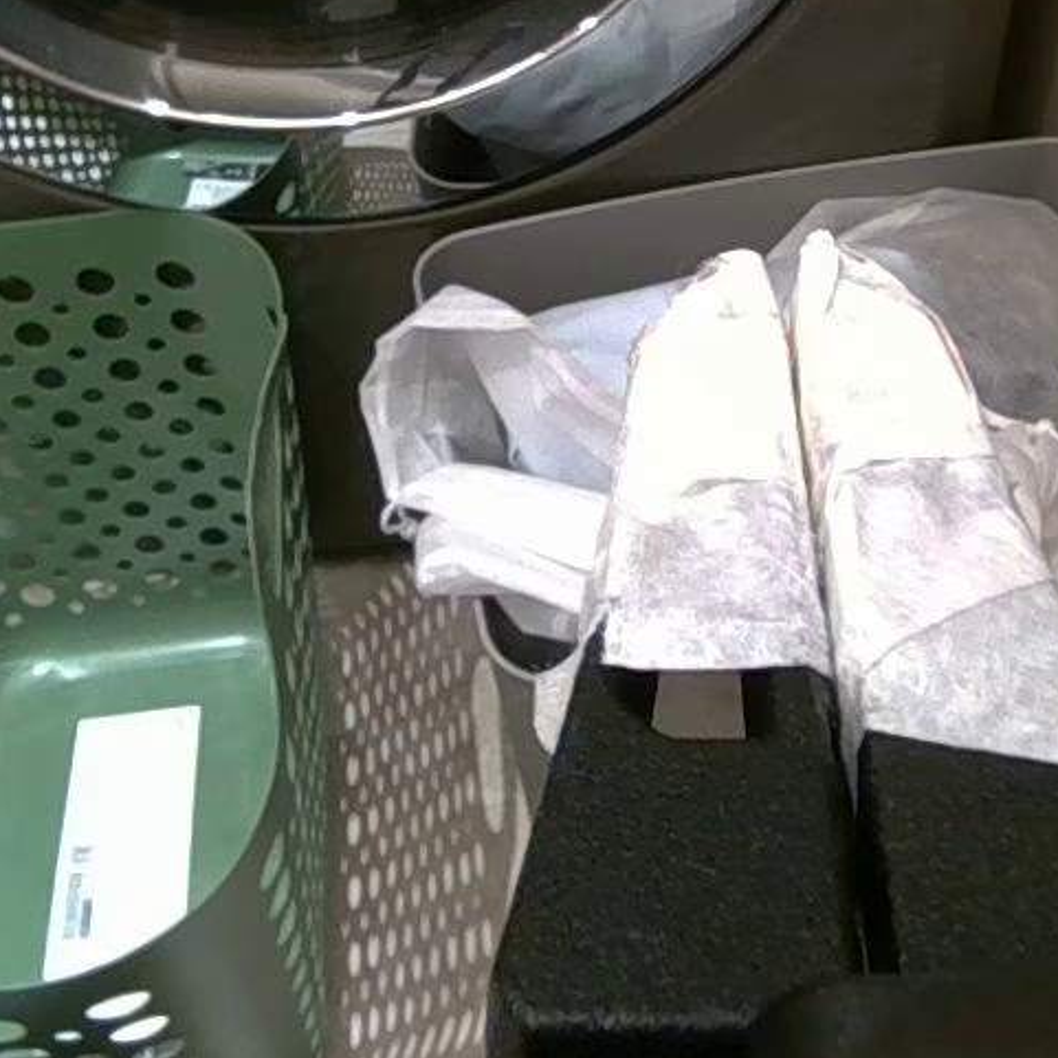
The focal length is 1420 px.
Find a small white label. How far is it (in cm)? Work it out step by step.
Position in the image: (119, 900)
Edges: (59, 839), (191, 848)
Size in pixels = √((191 − 59)² + (848 − 839)²) = 132 px
Physical size ≈ 7.4 cm
Depth = focal length × physical size / size in pixels = 1420 × 7.4 / 132 = 79.6 cm
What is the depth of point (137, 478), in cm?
78.7
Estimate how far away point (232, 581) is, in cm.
84.9
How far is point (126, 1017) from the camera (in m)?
0.48
